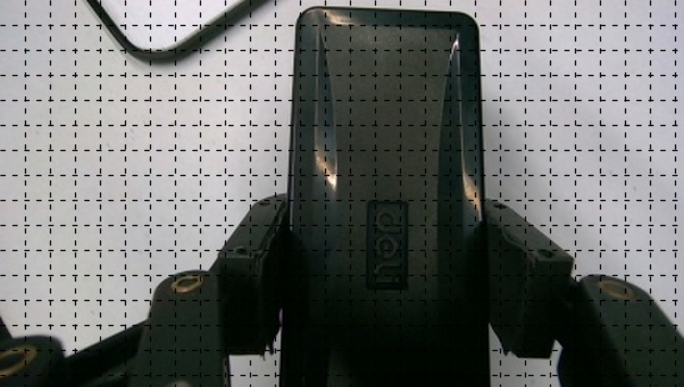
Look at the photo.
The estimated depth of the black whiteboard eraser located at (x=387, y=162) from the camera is 7.9 cm.
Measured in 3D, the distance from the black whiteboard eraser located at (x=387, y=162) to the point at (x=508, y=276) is 3.4 cm.
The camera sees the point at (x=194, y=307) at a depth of 5.4 cm.
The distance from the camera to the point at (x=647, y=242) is 11.8 cm.
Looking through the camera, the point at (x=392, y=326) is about 7.4 cm away.
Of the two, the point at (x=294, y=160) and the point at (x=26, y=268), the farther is the point at (x=26, y=268).
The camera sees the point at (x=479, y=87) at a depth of 8.1 cm.
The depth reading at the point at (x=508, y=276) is 6.9 cm.
